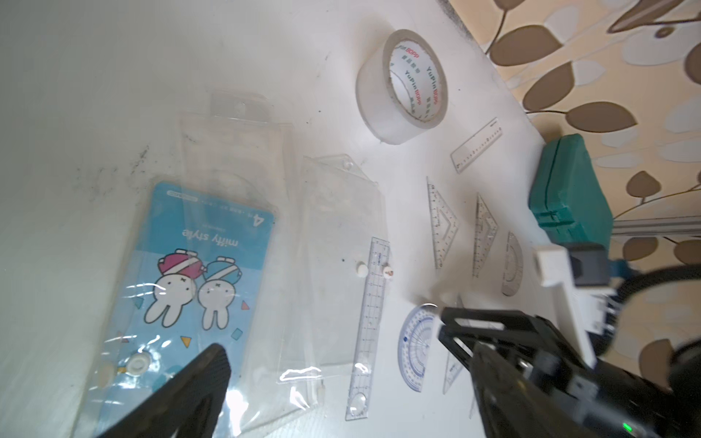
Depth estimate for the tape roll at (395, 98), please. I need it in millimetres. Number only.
231
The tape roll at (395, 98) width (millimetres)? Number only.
105
